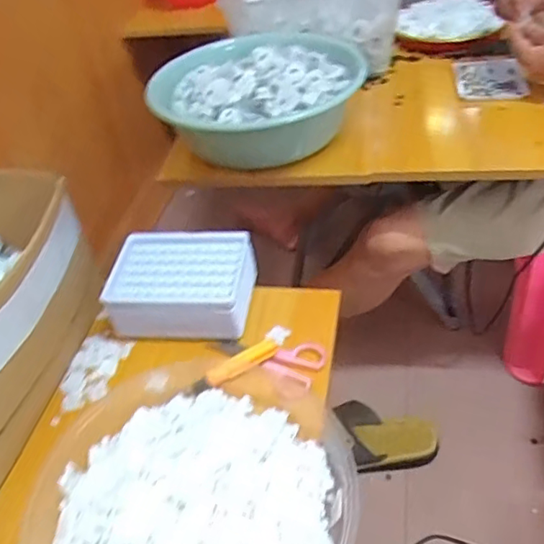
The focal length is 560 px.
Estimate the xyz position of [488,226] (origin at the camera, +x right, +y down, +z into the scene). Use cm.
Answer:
(31.7, -6.7, 82.7)

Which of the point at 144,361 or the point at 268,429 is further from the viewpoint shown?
the point at 144,361

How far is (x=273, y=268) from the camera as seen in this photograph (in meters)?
1.45

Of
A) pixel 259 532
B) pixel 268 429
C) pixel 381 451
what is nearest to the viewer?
pixel 259 532

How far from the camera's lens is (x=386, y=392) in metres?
1.03

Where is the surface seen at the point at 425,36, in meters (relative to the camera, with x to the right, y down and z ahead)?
(0.263, -0.403, 0.966)

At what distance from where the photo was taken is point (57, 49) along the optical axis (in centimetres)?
107.4

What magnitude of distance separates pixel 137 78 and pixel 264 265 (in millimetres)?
533

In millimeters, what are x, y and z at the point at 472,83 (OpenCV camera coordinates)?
(311, -293, 877)

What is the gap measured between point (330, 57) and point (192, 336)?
1.481 ft

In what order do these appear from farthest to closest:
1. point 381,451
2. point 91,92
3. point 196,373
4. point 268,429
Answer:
1. point 91,92
2. point 381,451
3. point 196,373
4. point 268,429

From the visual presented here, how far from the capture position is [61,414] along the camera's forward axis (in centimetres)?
50.7

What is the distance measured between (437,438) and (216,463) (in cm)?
64.0

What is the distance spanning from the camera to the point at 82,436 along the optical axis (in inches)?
18.98

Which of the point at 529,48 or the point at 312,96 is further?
the point at 529,48

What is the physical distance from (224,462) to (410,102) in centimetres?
65.2

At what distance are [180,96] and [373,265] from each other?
38.0 cm

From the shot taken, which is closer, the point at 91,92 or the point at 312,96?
the point at 312,96

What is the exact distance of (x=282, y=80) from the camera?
0.74 m

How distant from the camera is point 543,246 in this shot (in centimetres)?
86.0

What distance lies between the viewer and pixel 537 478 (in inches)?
36.39

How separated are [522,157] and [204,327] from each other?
524mm

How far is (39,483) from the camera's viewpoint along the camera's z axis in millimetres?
454
